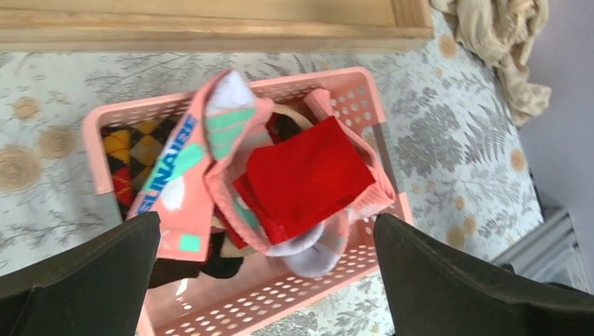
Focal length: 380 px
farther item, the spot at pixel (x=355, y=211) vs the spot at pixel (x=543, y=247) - the spot at pixel (x=543, y=247)
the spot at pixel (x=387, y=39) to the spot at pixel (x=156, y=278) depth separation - 16 cm
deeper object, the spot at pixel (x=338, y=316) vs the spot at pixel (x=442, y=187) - the spot at pixel (x=442, y=187)
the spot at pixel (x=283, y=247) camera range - 35 cm
